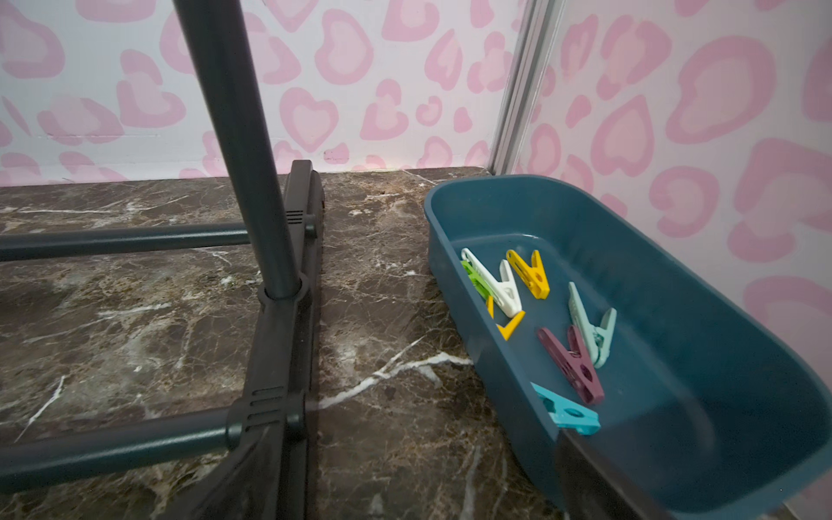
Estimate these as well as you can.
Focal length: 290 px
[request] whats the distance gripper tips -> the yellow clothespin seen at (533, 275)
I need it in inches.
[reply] 8.1 inches
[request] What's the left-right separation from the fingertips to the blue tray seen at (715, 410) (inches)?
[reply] right by 7.5 inches
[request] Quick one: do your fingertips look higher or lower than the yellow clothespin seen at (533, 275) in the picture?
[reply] lower
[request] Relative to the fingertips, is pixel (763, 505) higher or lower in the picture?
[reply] lower
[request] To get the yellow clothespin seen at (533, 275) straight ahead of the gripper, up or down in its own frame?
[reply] down
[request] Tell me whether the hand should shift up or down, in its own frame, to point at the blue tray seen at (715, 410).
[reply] down
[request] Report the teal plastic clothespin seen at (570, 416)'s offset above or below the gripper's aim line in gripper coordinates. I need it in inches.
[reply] down by 2.8 inches
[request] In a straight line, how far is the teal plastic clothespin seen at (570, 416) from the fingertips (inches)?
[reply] 5.2 inches
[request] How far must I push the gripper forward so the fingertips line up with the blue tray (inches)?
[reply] 2.6 inches
